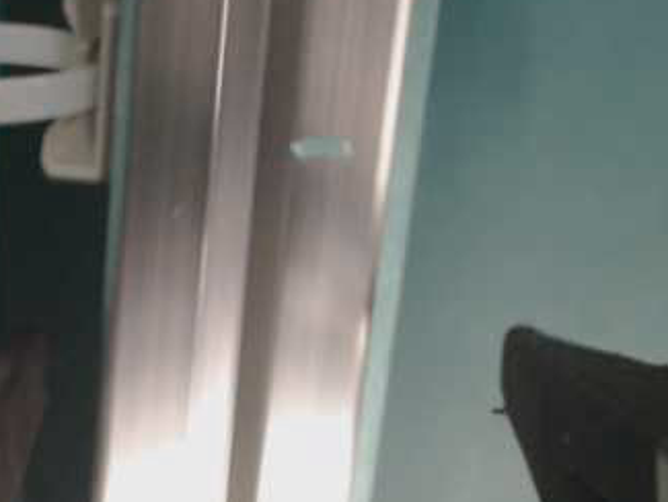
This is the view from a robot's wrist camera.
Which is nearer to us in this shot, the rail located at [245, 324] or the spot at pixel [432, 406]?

Pretty sure it's the rail located at [245, 324].

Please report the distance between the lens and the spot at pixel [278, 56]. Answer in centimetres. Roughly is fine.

It's 14 cm away.

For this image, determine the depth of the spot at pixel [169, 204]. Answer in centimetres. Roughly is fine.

14 cm from the camera.

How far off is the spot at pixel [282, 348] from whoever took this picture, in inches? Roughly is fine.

Close to 6 in.

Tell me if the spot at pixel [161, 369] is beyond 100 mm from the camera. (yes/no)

Yes.

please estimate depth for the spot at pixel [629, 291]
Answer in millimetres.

About 205 mm from the camera.

